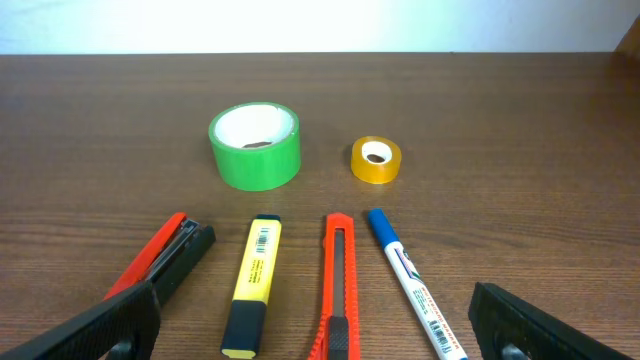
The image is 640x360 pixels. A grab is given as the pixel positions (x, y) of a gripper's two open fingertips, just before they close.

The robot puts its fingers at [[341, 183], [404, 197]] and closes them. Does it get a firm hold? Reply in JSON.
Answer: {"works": false, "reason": "misses"}

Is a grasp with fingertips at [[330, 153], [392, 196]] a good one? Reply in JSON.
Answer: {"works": false, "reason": "slips"}

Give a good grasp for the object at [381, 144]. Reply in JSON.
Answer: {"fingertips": [[342, 158], [408, 167]]}

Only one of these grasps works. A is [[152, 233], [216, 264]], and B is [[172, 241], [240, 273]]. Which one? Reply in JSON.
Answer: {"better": "A", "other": "finger_hits_object"}

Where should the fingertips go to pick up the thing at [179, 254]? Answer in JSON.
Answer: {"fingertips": [[139, 242], [206, 284]]}

